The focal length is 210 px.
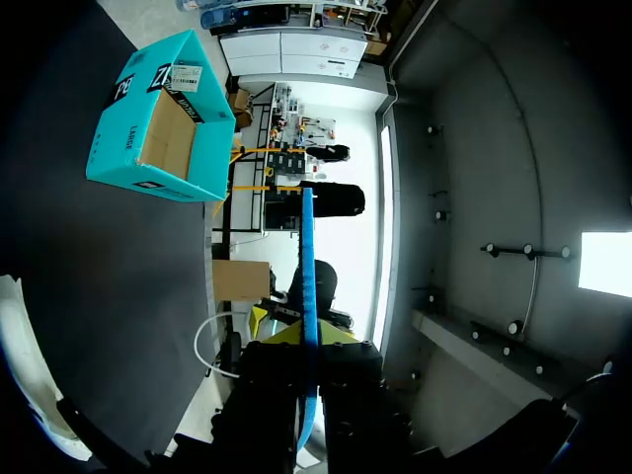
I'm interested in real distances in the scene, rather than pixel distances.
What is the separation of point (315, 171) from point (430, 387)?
403.3 cm

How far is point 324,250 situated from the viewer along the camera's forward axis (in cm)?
315.1

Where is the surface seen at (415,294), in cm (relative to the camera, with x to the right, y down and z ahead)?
(164.0, 85.0, 302.2)

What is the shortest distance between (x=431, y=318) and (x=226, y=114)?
3138 mm

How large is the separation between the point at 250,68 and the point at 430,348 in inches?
201.99

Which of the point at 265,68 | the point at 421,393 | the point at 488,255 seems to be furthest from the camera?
the point at 421,393

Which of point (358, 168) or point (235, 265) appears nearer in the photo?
point (235, 265)

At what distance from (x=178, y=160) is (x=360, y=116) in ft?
11.99

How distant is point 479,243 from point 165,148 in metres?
2.92

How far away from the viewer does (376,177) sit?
3282 millimetres

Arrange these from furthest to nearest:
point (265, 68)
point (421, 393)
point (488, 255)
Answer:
point (421, 393) > point (265, 68) > point (488, 255)

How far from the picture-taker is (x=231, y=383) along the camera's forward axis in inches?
116.62

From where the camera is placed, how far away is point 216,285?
2147 millimetres

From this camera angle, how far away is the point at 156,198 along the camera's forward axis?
1.374 feet

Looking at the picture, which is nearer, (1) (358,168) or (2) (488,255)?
(2) (488,255)

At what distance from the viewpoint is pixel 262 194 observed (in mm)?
2556

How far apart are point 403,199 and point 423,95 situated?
2.03m

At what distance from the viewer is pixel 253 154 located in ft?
10.02

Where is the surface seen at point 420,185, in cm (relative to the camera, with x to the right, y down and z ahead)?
(171.9, -92.3, 297.6)

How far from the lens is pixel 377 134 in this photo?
3281 millimetres

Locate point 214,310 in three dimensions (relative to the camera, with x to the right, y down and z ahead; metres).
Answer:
(-0.467, 0.322, 0.869)

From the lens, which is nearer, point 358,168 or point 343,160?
point 343,160

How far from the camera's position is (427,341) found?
2.84m
